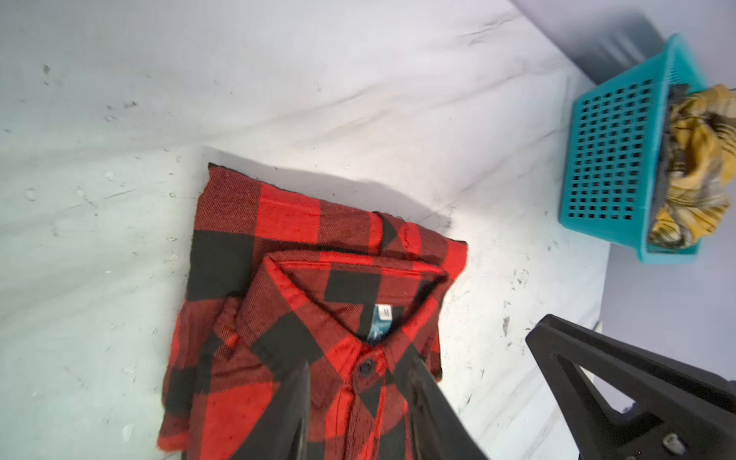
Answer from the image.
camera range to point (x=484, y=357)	0.348m
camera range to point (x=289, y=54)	0.192m
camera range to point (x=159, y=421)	0.172m
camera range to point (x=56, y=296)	0.142m
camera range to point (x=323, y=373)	0.177m
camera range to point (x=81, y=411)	0.152m
